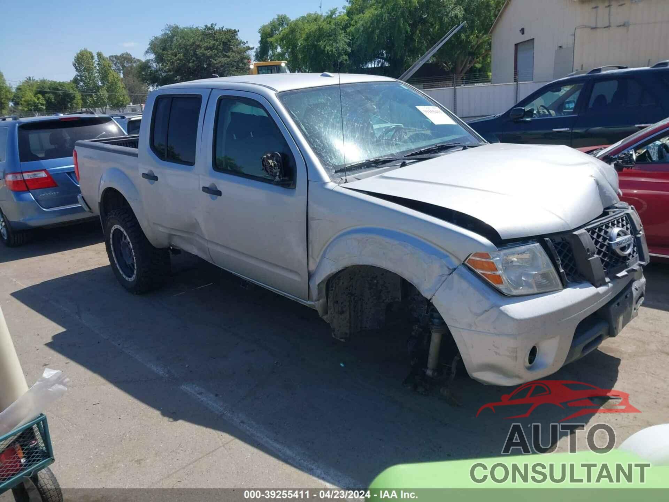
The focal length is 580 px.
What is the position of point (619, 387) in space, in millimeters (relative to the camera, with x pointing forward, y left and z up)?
(3666, -1814, -866)

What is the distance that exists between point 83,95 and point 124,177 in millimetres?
67403

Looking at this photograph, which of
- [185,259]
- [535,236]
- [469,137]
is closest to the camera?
[535,236]

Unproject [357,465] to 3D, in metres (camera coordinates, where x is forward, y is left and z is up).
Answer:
(3.14, -0.12, -1.17)

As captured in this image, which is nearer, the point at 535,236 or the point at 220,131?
the point at 535,236

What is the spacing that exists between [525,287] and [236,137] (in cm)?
252

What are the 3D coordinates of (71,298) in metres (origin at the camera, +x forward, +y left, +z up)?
(6.14, 2.80, -0.51)

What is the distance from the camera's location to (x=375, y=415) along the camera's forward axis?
3586 mm

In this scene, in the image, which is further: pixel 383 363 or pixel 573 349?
pixel 383 363

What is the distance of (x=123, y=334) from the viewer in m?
5.09

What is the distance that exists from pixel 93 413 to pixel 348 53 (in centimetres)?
2548

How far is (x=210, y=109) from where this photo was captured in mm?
4617

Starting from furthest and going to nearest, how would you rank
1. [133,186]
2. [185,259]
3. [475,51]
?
[475,51] → [185,259] → [133,186]

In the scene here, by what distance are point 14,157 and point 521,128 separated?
722 centimetres

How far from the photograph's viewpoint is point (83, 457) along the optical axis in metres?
3.43

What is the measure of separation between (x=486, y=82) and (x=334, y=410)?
29.5 metres

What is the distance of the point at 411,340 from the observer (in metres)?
3.58

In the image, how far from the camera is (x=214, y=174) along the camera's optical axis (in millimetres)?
4516

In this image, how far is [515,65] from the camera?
30.3m

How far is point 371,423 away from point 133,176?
11.3 ft

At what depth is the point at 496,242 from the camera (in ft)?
9.77

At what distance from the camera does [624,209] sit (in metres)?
3.66

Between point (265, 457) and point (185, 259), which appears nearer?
point (265, 457)
